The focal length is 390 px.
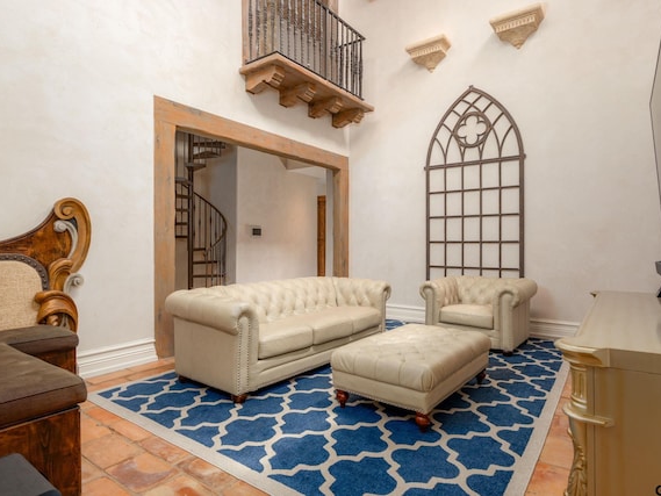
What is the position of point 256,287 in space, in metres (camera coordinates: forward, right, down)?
(3.41, -0.65, 0.34)

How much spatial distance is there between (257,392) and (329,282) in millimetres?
1644

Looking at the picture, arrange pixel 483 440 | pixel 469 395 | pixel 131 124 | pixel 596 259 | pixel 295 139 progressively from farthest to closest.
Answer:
pixel 295 139 → pixel 596 259 → pixel 131 124 → pixel 469 395 → pixel 483 440

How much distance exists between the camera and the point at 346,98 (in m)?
4.82

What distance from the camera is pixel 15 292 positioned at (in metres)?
2.43

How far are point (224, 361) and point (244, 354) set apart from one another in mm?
150

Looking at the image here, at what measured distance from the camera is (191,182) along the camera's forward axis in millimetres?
6199

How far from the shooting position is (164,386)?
280 centimetres

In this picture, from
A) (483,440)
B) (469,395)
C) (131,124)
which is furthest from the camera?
(131,124)

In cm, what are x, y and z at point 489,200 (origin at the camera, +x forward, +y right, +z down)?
(442, 184, -55)

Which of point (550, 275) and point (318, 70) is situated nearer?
point (550, 275)

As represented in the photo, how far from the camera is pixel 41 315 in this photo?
94.8 inches

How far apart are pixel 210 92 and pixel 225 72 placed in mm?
302

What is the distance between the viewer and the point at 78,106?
2924mm

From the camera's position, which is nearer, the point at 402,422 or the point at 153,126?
the point at 402,422

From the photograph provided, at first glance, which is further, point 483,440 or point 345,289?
point 345,289

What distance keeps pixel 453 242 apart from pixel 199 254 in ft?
13.9

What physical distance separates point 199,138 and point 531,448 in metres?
6.42

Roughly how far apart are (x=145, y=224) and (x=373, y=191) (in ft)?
10.0

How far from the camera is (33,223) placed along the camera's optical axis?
272 cm

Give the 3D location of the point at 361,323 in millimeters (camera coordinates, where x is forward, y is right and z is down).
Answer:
(3478, 284, 678)

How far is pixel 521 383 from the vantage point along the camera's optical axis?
8.97 feet

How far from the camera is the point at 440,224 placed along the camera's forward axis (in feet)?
15.7
